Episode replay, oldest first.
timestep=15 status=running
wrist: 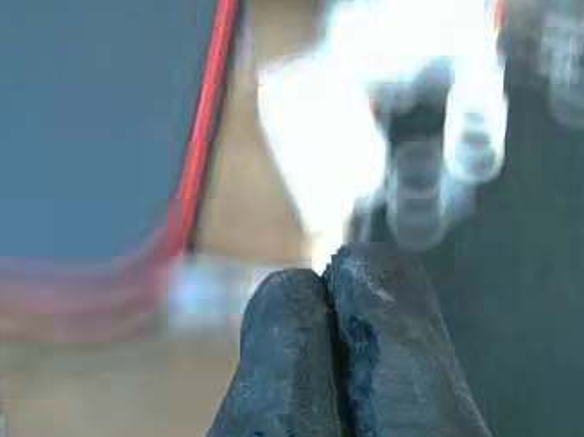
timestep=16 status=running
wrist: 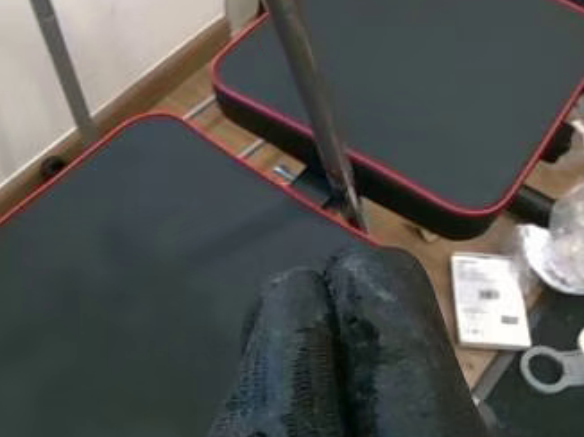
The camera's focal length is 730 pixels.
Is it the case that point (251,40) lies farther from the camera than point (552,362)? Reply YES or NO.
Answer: NO
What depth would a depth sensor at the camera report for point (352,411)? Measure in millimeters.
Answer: 71 mm
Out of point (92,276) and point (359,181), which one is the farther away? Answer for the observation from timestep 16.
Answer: point (359,181)
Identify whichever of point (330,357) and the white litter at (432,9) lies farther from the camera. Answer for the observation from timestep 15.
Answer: the white litter at (432,9)
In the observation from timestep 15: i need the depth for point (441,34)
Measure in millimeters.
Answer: 769 mm
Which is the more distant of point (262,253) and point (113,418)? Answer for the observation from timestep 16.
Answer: point (262,253)
